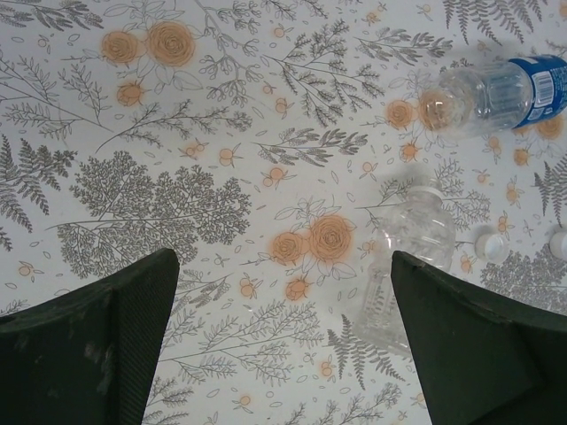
Question: If I widen the canvas only on the side opposite where the label at x=546, y=70 lies relative to the gripper, do I extend the right or left edge?
Answer: Left

Question: Does the right side of the frame lie nearer to the label at x=546, y=70 than the left side does?
Answer: Yes

